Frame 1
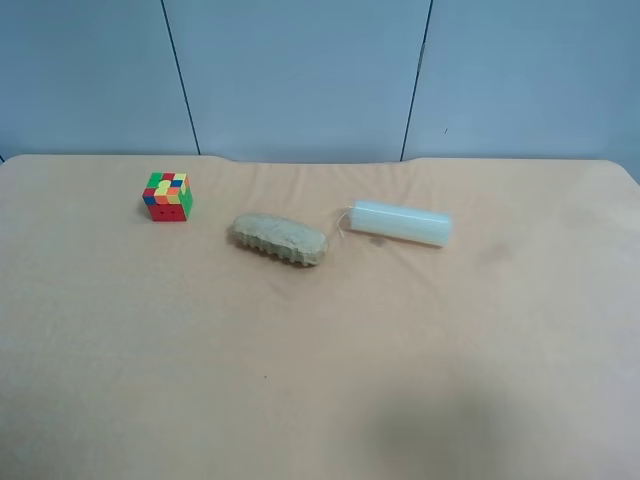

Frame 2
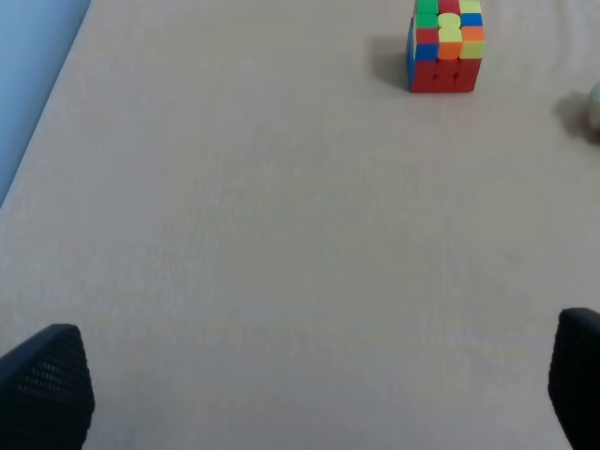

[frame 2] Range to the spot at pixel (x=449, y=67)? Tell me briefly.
About 0.48 m.
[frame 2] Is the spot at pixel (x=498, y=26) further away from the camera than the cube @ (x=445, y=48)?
yes
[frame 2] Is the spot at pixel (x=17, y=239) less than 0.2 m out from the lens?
no
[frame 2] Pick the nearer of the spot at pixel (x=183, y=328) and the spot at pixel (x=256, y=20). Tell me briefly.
Should be the spot at pixel (x=183, y=328).
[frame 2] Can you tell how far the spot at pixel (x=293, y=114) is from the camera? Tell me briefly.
0.49 m from the camera.
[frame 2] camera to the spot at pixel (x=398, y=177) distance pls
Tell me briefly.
The depth is 0.45 m.
